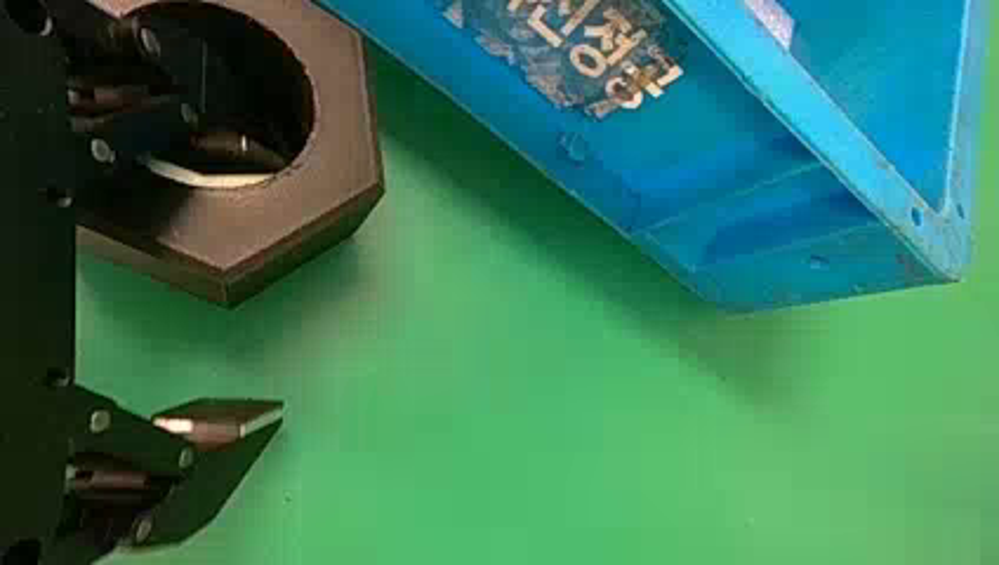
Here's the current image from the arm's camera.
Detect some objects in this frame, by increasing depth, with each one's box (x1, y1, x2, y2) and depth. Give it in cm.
- black hexagonal nut: [78, 0, 384, 306]; 12.8 cm
- blue plastic bin: [320, 0, 987, 311]; 17.7 cm

